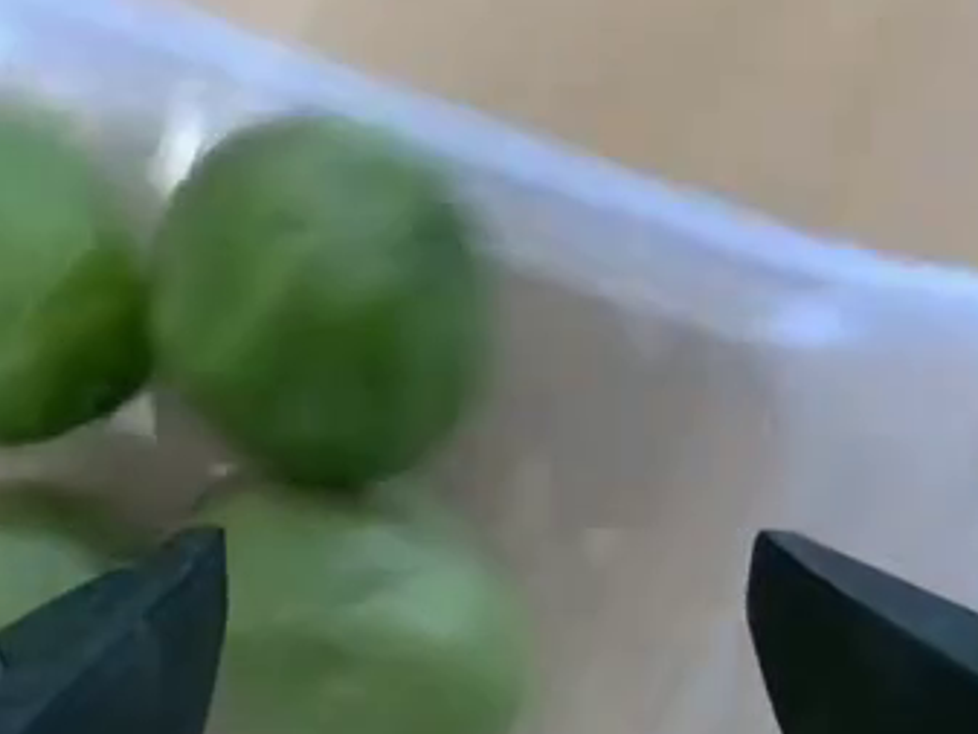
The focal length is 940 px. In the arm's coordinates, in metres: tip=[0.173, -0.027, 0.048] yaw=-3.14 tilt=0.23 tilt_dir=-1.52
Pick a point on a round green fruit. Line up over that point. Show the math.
Round green fruit: at (317, 259)
Where the gripper would land: (435, 476)
Offset right in the image ~ -0.018 m
Offset up in the image ~ 0.037 m
Image right, in the arm's axes = (cos(yaw), sin(yaw)) = (cos(-3.14), sin(-3.14)) = (-1.000, -0.002)
Image up, in the arm's axes = (-sin(yaw), cos(yaw)) = (0.002, -1.000)
Move = offset right * image right + offset up * image up = -0.018 * (-1.000, -0.002) + 0.037 * (0.002, -1.000) = (0.018, -0.037) m
Goal = tip + move = (0.173, -0.027) + (0.018, -0.037) = (0.191, -0.064) m
Distance to move = sqrt(0.018**2 + (-0.037)**2) = 0.041 m
Lined up to begin with (within 0.02 m)? 0.041 >= 0.02, so no
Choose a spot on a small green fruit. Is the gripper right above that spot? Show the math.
Small green fruit: at (375, 636)
Where the gripper would land: (435, 476)
Offset right in the image ~ -0.010 m
Offset up in the image ~ -0.016 m
Image right, in the arm's axes = (cos(yaw), sin(yaw)) = (cos(-3.14), sin(-3.14)) = (-1.000, -0.002)
Image up, in the arm's axes = (-sin(yaw), cos(yaw)) = (0.002, -1.000)
Move = offset right * image right + offset up * image up = -0.010 * (-1.000, -0.002) + (-0.016) * (0.002, -1.000) = (0.010, 0.016) m
Goal = tip + move = (0.173, -0.027) + (0.010, 0.016) = (0.183, -0.011) m
Distance to move = sqrt(0.010**2 + 0.016**2) = 0.019 m
Lined up (within 0.02 m)? 0.019 < 0.02, so yes
